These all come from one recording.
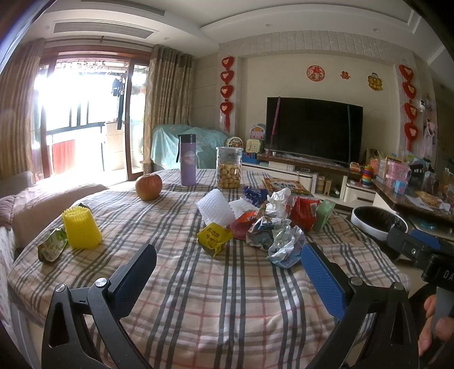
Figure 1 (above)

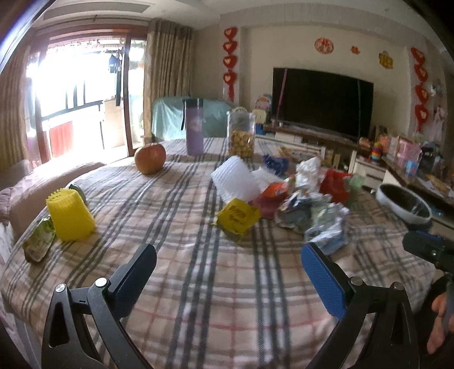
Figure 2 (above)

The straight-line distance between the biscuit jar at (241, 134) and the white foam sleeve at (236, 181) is 0.310 m.
